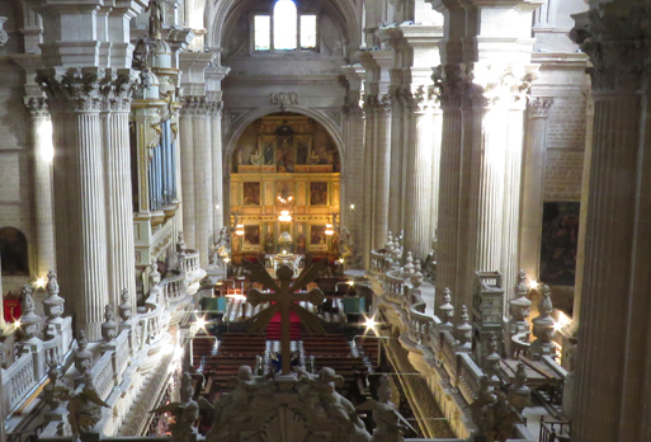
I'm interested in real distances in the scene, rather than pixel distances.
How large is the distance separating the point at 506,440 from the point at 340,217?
23685mm

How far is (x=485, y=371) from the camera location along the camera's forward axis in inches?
350

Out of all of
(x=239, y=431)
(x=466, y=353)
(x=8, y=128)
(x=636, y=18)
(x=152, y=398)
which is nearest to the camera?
(x=636, y=18)

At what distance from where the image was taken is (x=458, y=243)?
36.4ft

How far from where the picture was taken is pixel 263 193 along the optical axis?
33684 mm

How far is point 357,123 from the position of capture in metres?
27.4

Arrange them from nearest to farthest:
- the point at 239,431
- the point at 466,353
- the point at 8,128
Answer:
1. the point at 239,431
2. the point at 466,353
3. the point at 8,128

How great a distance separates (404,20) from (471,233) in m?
7.15

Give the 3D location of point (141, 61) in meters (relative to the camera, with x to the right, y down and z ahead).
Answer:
(-3.35, -2.89, 12.66)

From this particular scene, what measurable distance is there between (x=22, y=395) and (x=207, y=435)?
3.71 m

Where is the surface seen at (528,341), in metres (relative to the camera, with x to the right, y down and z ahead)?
(2.90, 1.73, 10.54)

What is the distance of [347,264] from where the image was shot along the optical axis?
2354 cm

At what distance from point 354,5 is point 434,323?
17.9 m

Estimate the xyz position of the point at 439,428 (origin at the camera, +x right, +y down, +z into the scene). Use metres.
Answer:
(1.68, 3.09, 10.78)

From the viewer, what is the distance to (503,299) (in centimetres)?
1053

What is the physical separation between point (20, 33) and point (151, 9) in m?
7.41

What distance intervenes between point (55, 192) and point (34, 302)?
3.66 metres

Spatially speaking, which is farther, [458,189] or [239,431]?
[458,189]

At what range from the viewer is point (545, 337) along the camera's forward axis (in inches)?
409

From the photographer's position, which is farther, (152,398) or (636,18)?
(152,398)

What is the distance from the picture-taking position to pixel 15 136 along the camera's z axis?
63.4ft

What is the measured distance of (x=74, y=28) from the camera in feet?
34.6

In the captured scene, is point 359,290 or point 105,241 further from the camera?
point 359,290
